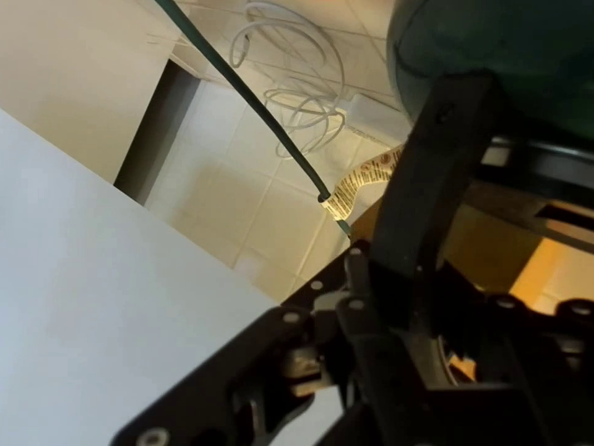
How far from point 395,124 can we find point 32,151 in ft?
1.149

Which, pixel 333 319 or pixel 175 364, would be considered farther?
pixel 175 364

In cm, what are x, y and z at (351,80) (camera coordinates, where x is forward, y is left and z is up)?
(44.9, -5.5, 14.1)

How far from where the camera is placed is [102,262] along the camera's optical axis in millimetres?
302

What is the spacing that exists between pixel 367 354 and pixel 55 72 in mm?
697

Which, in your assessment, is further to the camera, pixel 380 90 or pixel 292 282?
pixel 292 282

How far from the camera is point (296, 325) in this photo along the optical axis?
0.114 meters

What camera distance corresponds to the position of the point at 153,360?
0.264m

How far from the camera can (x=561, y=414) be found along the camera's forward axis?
2.93 inches

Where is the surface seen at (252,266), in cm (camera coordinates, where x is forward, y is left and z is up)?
(69.8, 6.8, -6.7)

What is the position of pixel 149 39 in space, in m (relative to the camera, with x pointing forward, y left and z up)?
(0.729, 0.232, 0.288)

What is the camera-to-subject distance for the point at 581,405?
76 mm

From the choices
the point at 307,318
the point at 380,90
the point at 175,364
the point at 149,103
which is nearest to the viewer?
the point at 307,318

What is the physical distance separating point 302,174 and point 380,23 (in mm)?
352

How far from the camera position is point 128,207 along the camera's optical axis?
295 mm

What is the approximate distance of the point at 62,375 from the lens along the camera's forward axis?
30.7cm

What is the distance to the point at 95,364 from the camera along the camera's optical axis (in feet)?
0.954

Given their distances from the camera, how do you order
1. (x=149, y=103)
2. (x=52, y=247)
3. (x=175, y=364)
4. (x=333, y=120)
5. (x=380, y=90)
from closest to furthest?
(x=175, y=364) < (x=52, y=247) < (x=380, y=90) < (x=333, y=120) < (x=149, y=103)

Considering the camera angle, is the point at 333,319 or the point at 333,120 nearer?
the point at 333,319

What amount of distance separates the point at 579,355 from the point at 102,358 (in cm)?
26.8

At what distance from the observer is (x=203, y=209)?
762 mm

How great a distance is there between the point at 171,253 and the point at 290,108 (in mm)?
389

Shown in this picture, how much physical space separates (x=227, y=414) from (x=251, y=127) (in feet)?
2.203
